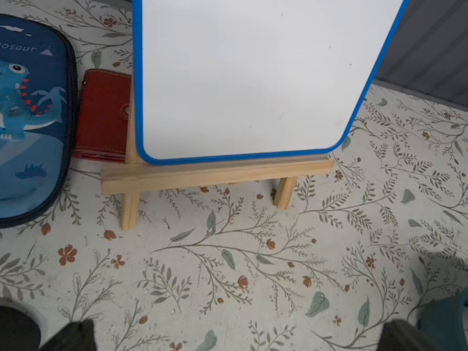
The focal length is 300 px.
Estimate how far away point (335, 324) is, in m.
0.332
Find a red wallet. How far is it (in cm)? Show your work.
Location: (102, 125)
Edges: (98, 160), (107, 70)
Size in pixels = sqrt((107 - 98)^2 + (160 - 70)^2) = 90 px
True size: about 10.6 cm
Distance from the camera = focal length * true size / size in pixels = 300 * 10.6 / 90 = 35.3 cm
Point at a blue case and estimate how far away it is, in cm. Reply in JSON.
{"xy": [6, 127], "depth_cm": 28.0}
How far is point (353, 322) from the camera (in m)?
0.339
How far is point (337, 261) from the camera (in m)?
0.368
